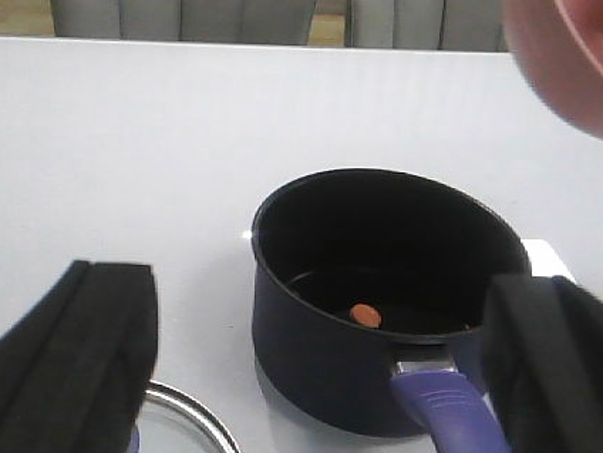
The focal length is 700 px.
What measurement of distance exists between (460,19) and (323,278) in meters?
0.931

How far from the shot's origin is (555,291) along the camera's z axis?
0.104m

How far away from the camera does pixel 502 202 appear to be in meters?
0.652

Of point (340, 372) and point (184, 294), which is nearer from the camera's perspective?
point (340, 372)

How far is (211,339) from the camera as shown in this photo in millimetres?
469

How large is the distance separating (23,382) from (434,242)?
443 millimetres

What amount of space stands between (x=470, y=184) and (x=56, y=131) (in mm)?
398

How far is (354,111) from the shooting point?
78.0 cm

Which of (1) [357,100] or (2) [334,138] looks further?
(1) [357,100]

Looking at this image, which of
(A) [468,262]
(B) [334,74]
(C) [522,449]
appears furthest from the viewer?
(B) [334,74]

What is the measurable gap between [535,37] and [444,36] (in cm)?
106.5

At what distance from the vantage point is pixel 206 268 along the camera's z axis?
52.7 centimetres

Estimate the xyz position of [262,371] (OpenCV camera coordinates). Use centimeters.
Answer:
(-2.4, 8.9, 45.2)

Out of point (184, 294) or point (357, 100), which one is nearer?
point (184, 294)

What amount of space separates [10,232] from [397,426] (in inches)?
12.60

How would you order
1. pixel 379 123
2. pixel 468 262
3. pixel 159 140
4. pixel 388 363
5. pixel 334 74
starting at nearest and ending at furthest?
1. pixel 388 363
2. pixel 468 262
3. pixel 159 140
4. pixel 379 123
5. pixel 334 74

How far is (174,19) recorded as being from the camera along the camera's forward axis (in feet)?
3.926

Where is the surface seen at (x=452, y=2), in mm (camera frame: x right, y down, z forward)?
(289, -426, 1296)

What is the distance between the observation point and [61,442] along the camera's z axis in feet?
0.252

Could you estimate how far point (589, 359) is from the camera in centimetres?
9.2

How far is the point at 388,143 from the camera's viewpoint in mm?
725

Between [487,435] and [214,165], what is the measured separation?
16.00 inches

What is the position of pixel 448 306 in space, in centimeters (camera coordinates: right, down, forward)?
(10.6, 5.7, 51.0)
